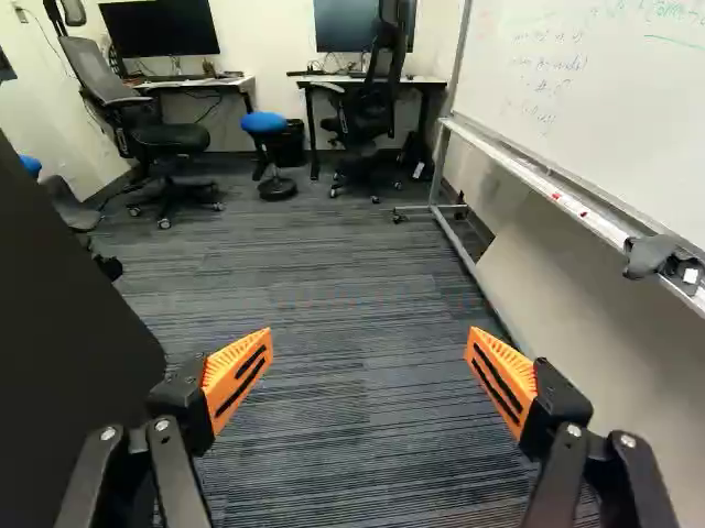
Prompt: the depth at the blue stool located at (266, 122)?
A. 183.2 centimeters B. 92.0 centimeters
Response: A

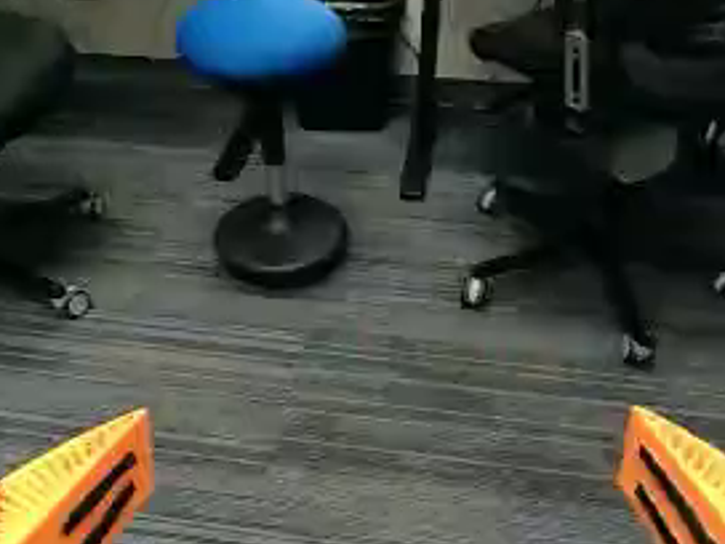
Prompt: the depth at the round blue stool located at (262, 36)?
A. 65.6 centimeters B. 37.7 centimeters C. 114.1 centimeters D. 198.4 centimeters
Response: C

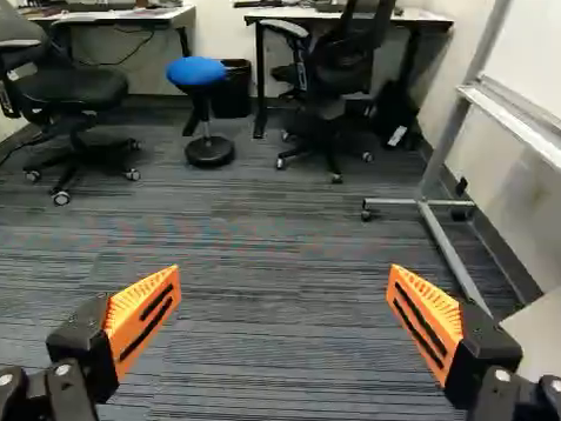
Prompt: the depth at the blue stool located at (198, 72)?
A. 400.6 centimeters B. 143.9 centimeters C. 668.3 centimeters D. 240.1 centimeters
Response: B

